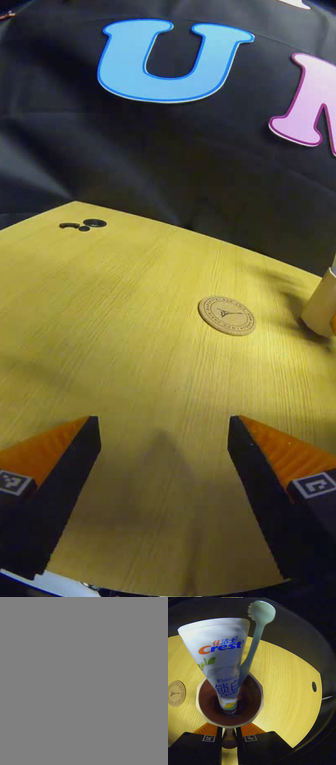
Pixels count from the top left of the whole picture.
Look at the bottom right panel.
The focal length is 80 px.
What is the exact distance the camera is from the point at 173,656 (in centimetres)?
16.6

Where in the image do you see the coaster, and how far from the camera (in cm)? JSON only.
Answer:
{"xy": [175, 693], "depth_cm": 13.3}

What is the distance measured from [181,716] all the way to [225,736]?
0.17 meters

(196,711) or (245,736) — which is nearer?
(245,736)

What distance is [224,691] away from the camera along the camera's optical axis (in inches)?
2.49

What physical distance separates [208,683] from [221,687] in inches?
1.16

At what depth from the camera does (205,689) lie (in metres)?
0.07

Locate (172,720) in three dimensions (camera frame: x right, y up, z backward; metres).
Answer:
(-0.223, -0.145, -0.096)

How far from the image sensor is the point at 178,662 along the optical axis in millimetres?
166

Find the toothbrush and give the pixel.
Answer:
[252,650]

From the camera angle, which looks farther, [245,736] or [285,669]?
[285,669]

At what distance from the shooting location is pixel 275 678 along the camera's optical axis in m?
0.23

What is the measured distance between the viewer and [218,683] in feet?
0.18

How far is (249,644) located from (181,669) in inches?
10.77

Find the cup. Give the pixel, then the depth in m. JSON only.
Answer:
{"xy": [230, 703], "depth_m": 0.082}

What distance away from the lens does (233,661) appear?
52 millimetres

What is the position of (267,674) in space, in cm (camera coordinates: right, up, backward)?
(5.1, 2.4, -23.0)

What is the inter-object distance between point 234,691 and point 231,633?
5.7cm

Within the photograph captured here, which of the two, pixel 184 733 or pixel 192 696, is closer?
pixel 184 733

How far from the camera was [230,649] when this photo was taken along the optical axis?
45mm
